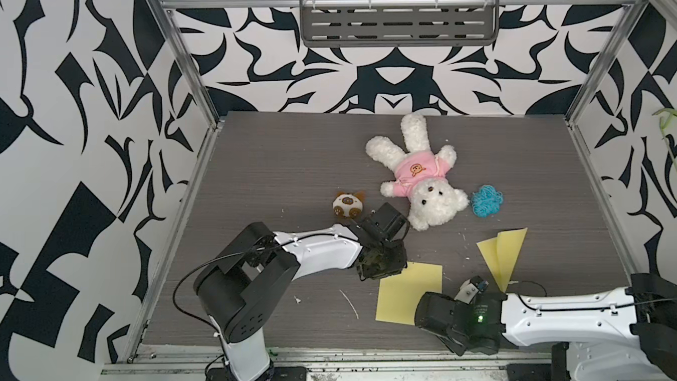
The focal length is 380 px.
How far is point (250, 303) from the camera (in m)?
0.462
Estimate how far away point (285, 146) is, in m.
1.214
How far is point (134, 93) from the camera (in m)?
0.882
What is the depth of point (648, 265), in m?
0.946
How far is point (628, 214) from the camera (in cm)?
101.8
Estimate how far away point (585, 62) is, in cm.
112.6
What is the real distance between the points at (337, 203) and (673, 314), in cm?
70.5
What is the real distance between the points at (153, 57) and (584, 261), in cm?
118.4
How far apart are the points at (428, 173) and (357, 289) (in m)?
0.335
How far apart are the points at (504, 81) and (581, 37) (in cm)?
23.1
